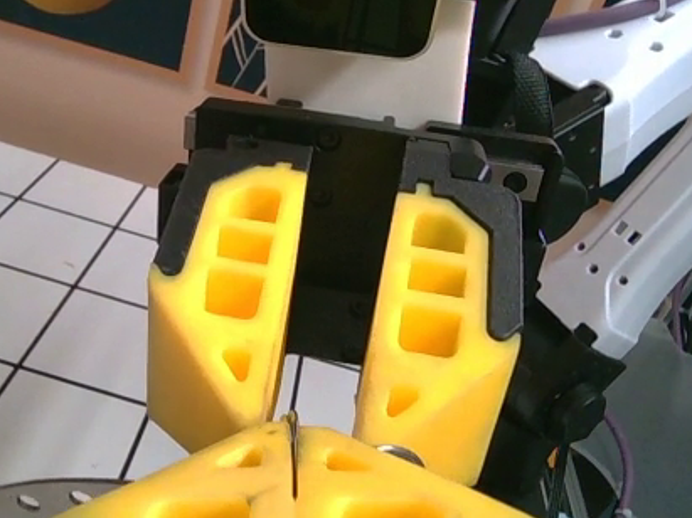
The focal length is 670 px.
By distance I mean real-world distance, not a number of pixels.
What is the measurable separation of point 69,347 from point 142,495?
0.46m

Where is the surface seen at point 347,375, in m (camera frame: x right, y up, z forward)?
(0.000, -0.097, 0.562)

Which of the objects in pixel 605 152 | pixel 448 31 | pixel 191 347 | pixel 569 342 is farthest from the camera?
pixel 569 342

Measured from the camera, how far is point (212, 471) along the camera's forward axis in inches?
3.05

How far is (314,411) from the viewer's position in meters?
0.52

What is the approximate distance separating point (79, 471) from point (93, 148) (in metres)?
0.45

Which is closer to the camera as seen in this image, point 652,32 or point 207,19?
point 652,32

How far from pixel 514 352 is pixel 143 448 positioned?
37.9cm

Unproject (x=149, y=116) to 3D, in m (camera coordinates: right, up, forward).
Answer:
(-0.225, 0.162, 0.735)

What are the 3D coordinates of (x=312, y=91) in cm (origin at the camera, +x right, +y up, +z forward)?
(-0.9, 4.2, 16.5)

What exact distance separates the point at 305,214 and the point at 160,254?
53 millimetres

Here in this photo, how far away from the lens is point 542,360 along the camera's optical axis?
1.427ft

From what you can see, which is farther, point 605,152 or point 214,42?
point 214,42

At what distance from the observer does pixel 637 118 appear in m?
0.30

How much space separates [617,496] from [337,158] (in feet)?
1.58

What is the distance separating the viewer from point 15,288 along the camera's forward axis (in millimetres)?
520

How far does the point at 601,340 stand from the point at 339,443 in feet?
1.23

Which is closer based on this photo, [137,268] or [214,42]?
[137,268]

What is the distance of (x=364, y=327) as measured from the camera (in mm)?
181

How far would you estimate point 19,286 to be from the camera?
523 mm

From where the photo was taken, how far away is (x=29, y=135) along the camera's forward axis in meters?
0.75

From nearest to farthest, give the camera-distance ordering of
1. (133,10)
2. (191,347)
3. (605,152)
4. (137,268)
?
1. (191,347)
2. (605,152)
3. (137,268)
4. (133,10)

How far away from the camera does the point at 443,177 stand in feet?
0.48
